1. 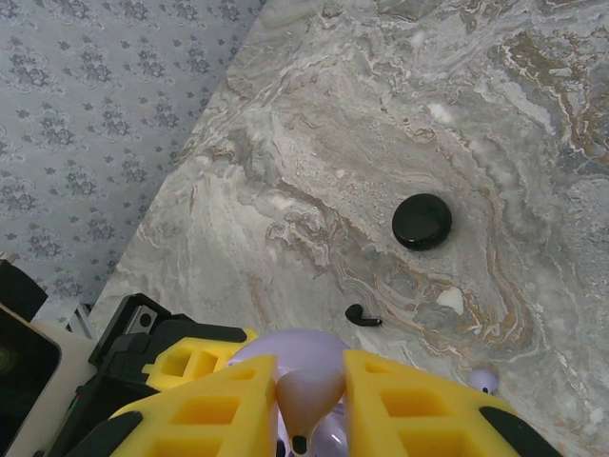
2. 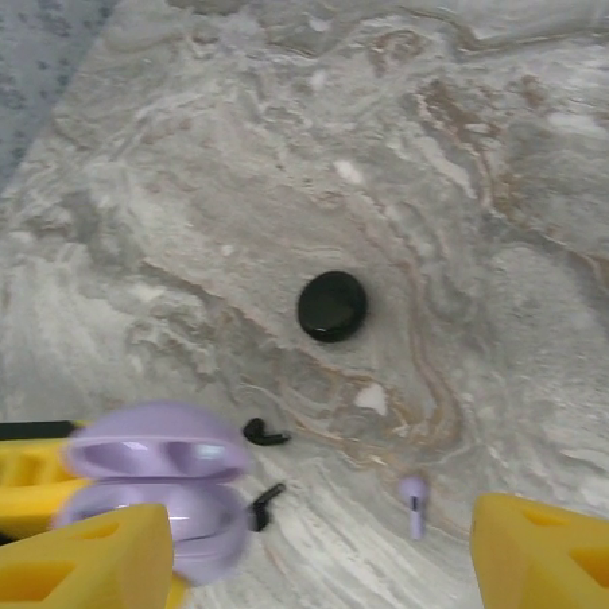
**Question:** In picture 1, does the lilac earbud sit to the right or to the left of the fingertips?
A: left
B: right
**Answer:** B

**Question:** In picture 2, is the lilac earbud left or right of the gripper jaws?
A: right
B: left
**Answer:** A

